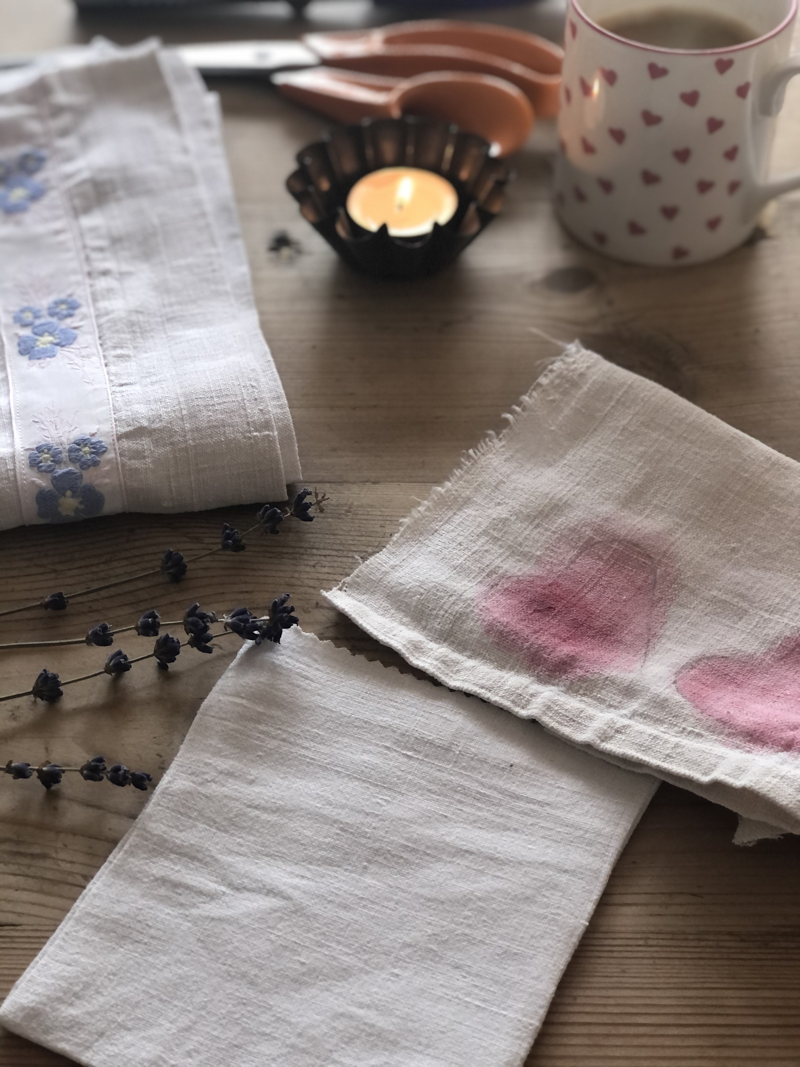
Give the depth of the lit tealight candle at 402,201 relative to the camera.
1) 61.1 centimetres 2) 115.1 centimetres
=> 1) 61.1 centimetres
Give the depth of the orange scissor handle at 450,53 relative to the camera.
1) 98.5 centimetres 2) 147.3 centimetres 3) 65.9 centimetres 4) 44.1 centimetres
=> 3) 65.9 centimetres
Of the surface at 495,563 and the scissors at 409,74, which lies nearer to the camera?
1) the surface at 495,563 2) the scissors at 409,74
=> 1) the surface at 495,563
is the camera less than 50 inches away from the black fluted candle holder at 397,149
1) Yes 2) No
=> 1) Yes
